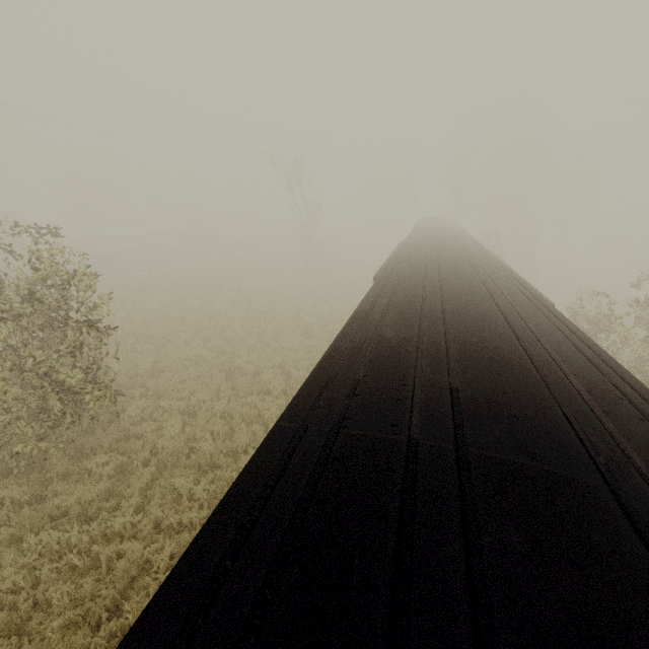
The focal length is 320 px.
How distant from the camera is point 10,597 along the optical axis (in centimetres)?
563

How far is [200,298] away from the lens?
782 inches

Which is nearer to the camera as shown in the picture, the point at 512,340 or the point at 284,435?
the point at 284,435

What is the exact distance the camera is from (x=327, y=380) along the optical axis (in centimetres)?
299

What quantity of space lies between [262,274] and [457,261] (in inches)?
811

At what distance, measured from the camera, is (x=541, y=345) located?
3.93 meters

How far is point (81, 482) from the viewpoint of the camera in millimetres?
7809

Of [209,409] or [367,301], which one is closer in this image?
[367,301]

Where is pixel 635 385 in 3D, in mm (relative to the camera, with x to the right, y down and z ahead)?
(3283, 648, 3428)

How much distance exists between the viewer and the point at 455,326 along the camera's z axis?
4.16m

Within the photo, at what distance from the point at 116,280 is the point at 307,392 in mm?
24569

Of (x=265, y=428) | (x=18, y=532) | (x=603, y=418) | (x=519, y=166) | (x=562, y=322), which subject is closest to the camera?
(x=603, y=418)

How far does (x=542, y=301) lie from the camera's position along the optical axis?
6293mm

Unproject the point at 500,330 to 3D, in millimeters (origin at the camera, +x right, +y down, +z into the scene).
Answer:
(2253, 71, 4156)

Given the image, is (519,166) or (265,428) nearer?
(265,428)

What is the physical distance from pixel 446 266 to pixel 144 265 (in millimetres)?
25472

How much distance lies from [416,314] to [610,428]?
251cm

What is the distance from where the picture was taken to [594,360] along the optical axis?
383cm

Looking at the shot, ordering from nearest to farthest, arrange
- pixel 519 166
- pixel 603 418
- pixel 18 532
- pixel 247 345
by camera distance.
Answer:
pixel 603 418 < pixel 18 532 < pixel 247 345 < pixel 519 166
